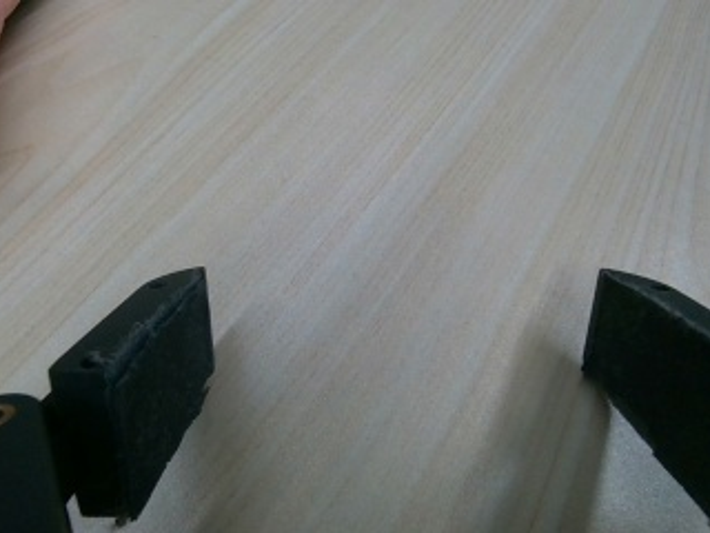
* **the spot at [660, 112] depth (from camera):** 0.139 metres.
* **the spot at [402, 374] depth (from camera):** 0.104 metres.
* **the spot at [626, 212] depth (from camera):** 0.122 metres.
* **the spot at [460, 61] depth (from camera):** 0.149 metres.
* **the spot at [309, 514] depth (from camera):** 0.091 metres.
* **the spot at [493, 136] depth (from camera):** 0.135 metres.
